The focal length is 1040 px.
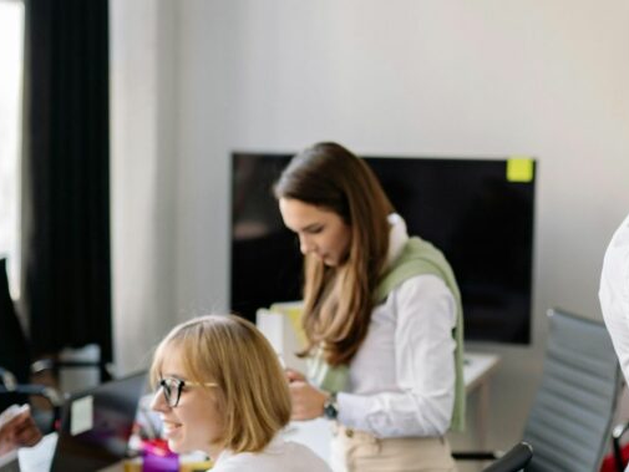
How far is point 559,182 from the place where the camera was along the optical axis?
3.98 meters

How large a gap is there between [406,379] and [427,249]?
296 mm

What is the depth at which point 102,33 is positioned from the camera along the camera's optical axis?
15.8 ft

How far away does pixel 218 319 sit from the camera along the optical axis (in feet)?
6.25

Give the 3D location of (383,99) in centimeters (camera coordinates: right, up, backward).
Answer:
(28, 57, -430)

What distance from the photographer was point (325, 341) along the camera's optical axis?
2.32m

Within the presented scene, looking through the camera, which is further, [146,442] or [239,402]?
[146,442]

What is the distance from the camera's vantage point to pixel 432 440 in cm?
230

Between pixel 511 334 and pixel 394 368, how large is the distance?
175 cm

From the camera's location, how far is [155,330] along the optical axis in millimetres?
4639

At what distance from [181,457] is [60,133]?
7.69 ft

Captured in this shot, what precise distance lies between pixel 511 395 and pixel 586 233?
2.41ft

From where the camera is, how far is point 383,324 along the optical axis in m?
2.26

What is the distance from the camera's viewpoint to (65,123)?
4675mm

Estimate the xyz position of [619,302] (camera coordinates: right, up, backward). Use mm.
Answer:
(406, -88, -1369)

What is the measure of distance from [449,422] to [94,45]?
309 cm

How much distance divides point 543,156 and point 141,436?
2.00 m

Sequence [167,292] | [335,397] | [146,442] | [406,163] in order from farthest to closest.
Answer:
[167,292] > [406,163] > [146,442] > [335,397]

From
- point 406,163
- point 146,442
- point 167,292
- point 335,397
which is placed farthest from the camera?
point 167,292

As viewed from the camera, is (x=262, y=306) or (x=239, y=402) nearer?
(x=239, y=402)

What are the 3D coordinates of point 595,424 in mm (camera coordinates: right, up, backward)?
(763, -510, -2791)

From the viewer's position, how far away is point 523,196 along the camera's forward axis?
12.5 feet

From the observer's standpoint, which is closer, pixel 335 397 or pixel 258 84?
pixel 335 397
